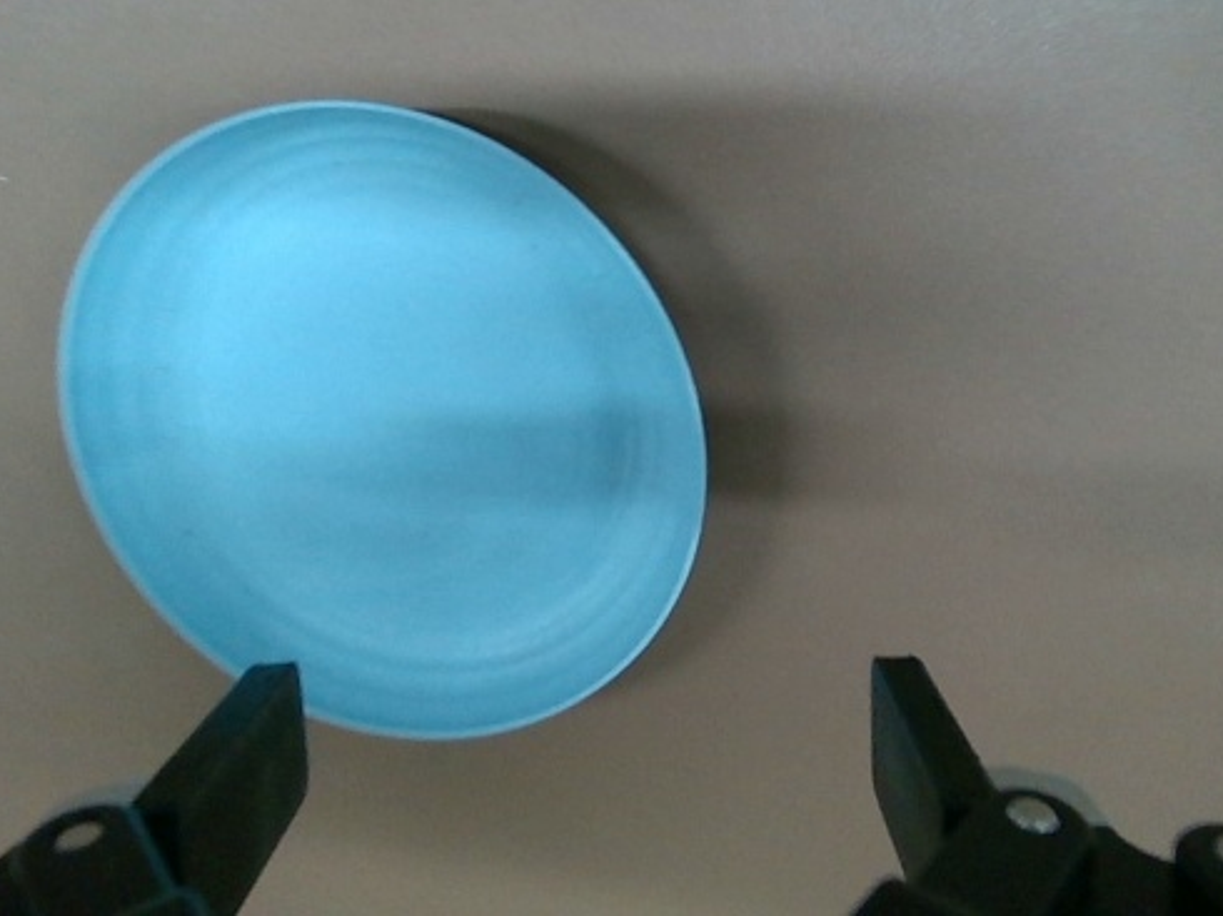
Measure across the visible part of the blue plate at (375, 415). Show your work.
True size ≈ 20.3 cm
Edges: (81, 258), (686, 578)
Size in the image = sqrt((686 - 81)^2 + (578 - 258)^2) = 684 px
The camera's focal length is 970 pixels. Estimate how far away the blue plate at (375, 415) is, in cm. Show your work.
Distance from the camera = focal length * true size / size in the image = 970 * 20.3 / 684 = 28.8 cm
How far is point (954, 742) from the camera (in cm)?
12.1
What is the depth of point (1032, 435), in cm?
27.1
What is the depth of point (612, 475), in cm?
29.1
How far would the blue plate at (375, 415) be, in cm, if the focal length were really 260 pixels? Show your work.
Distance from the camera = focal length * true size / size in the image = 260 * 20.3 / 684 = 7.7 cm
